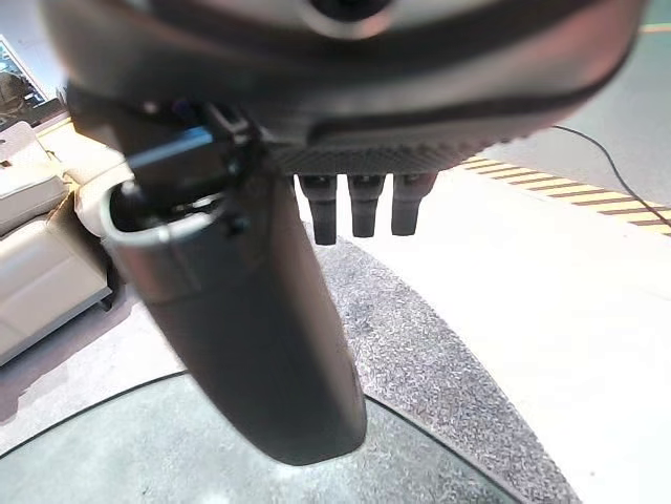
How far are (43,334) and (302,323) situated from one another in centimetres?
148.6

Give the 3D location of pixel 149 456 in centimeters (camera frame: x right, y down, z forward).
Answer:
(-34.2, 35.4, 57.8)

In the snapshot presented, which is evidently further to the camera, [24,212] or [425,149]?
[24,212]

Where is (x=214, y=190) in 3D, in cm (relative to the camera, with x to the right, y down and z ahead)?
(-2.1, -1.3, 5.5)

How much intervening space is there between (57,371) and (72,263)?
35.4 centimetres

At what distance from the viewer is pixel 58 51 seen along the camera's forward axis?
44mm

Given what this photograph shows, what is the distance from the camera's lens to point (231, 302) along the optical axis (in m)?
0.053

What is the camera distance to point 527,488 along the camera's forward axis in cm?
38.9

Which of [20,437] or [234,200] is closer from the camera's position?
[234,200]

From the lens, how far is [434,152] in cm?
6.3

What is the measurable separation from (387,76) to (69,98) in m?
0.051

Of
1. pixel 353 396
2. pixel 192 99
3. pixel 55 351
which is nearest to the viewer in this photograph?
pixel 192 99

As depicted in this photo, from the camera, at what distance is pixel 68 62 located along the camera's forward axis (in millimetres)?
46

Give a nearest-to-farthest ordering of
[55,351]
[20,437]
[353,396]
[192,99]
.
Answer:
[192,99] → [353,396] → [20,437] → [55,351]

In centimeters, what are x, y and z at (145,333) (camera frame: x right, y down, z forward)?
(-60.2, 22.2, 99.8)

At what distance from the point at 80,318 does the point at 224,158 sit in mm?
1512

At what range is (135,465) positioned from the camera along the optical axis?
574 millimetres

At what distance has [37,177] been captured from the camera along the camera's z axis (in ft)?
3.435

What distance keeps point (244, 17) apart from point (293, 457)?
80 mm

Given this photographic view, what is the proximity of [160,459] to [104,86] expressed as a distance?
0.695m

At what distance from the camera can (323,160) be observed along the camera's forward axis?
0.204ft

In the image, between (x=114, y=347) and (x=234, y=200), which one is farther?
(x=114, y=347)

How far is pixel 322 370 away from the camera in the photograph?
2.57 inches
